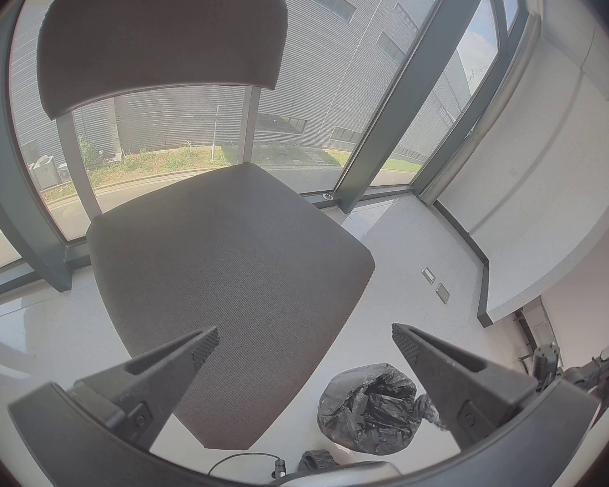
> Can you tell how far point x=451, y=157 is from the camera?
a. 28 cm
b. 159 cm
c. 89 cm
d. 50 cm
b
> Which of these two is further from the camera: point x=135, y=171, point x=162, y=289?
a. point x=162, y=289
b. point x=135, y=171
b
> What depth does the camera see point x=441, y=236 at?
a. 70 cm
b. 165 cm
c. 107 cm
b
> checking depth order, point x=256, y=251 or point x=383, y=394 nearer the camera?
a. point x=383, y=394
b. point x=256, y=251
b
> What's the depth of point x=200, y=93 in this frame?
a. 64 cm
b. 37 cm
b
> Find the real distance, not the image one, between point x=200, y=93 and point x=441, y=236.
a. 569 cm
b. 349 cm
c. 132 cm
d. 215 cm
d
